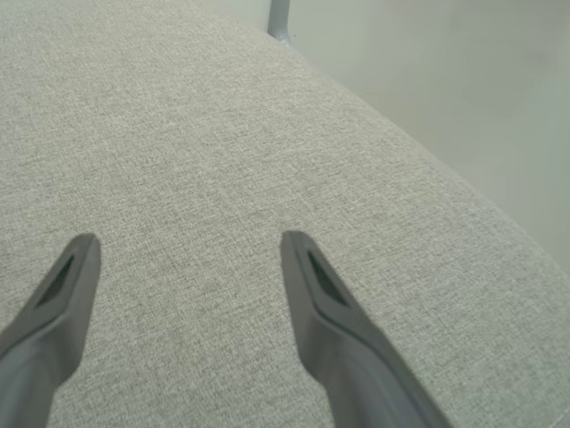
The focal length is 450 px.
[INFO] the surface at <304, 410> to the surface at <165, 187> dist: 4.6 in
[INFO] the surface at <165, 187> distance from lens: 8.6 in
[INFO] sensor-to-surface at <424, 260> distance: 8.9 in
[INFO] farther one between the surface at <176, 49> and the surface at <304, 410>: the surface at <176, 49>
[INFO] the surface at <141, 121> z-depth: 9.9 in
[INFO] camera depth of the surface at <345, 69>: 48.0 in
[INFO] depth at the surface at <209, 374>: 6.5 in
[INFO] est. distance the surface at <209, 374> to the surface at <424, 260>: 4.5 in
